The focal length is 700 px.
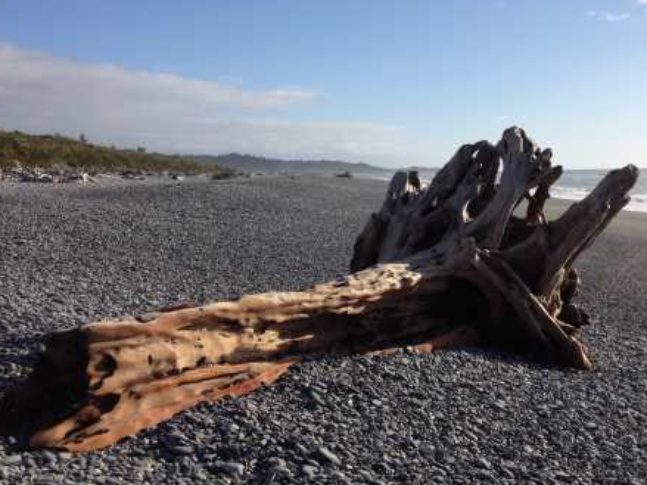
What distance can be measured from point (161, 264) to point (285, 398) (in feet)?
18.1

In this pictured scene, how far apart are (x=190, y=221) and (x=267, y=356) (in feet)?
28.5

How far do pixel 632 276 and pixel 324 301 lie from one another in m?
8.55

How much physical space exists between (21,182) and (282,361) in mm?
14216

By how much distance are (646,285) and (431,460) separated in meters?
8.53

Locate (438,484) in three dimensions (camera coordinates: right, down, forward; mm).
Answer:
(621, 1302, 3797)

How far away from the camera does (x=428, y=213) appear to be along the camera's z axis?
300 inches

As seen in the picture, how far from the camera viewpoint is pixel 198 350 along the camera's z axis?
4.43 meters

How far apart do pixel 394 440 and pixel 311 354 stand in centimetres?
122

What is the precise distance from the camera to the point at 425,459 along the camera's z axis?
406cm

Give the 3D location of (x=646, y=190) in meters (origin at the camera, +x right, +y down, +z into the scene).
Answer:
(19.07, -3.04, 40.68)

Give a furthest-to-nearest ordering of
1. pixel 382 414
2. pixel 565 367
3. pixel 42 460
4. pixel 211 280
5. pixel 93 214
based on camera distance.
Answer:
pixel 93 214 > pixel 211 280 > pixel 565 367 > pixel 382 414 > pixel 42 460

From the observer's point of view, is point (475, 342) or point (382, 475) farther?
point (475, 342)

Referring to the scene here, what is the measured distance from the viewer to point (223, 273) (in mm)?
9574

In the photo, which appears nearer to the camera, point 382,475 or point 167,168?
point 382,475

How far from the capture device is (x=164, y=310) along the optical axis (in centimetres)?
438

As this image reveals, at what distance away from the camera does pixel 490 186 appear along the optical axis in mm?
7656

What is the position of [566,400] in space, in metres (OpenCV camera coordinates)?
(1.85, 1.20, 5.31)

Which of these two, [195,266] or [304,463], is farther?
[195,266]

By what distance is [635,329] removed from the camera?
8375mm

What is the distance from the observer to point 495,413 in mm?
4826

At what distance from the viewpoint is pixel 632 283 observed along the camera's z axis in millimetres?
11283

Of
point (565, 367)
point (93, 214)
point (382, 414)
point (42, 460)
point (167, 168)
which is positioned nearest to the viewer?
point (42, 460)
